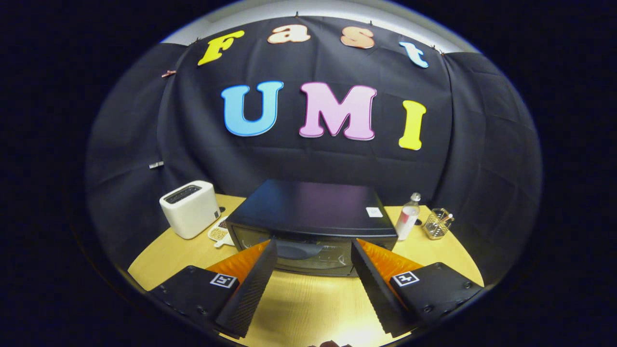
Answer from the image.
**What depth does the camera see the point at (x=423, y=272) at (centimeters)? Reply in plain English.**
Depth: 6.1 centimeters.

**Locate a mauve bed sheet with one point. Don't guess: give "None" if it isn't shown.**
None

**Estimate the camera's range to the white slot toaster at (x=191, y=208). Use centimeters. Reply in plain English. Don't guess: give "None" if it isn't shown.**
Maybe 39.5 centimeters.

